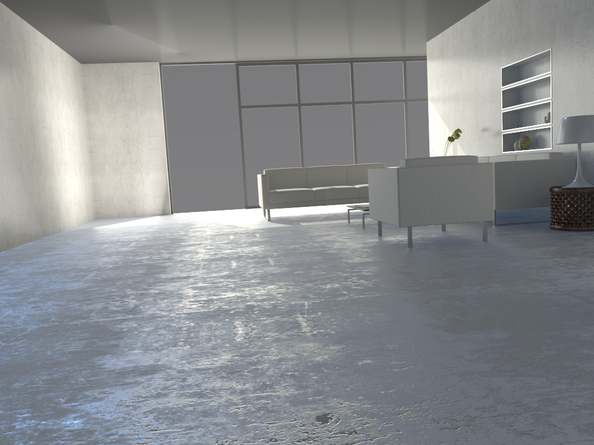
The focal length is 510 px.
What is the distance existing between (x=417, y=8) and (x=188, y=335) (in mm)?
5598

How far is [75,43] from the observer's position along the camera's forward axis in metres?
6.97

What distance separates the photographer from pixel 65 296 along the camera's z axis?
2800 millimetres

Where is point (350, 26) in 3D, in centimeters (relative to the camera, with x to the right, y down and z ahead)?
(72, -263, 690)

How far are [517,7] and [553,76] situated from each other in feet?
3.43

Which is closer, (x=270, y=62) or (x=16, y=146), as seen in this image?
(x=16, y=146)

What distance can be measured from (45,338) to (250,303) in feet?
2.88

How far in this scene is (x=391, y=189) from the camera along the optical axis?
390cm

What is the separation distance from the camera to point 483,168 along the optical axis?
3823 mm

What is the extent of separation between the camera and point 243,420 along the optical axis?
1.28 meters

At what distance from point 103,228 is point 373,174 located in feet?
13.2

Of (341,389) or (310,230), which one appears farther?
(310,230)

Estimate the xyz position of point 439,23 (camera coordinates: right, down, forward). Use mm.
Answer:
(1947, -2713, 7003)

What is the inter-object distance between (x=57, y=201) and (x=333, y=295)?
528 cm

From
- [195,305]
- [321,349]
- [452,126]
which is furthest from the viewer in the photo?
[452,126]

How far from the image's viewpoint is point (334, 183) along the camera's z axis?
23.4 ft

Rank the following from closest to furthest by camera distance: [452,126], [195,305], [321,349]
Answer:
[321,349] < [195,305] < [452,126]

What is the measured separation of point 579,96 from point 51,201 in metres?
5.94

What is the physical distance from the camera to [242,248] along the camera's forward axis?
4.22 metres

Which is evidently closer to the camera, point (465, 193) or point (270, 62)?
point (465, 193)

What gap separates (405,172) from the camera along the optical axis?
147 inches

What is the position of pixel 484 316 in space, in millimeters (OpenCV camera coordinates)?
(740, 371, 2035)

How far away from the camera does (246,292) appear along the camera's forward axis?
8.71 ft
